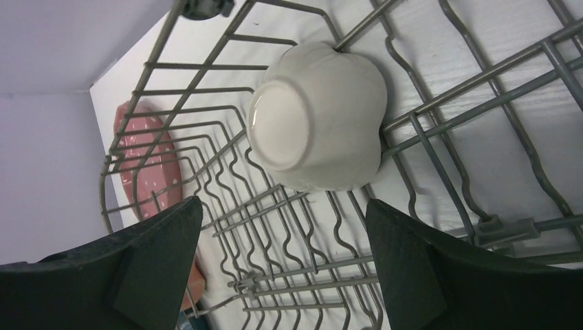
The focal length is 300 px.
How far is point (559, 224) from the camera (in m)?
0.123
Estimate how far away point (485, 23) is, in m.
0.128
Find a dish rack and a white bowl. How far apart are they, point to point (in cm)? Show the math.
Dish rack: pixel (296, 264), depth ≈ 25.5 cm
White bowl: pixel (318, 100), depth ≈ 15.1 cm
Difference in the image plane ≈ 11.8 cm
Depth difference = 25.5 − 15.1 = 10.4 cm
Straight-line distance = √(difference in the image plane² + depth difference²) = √(11.8² + 10.4²) = 15.7 cm
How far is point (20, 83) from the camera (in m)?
0.531
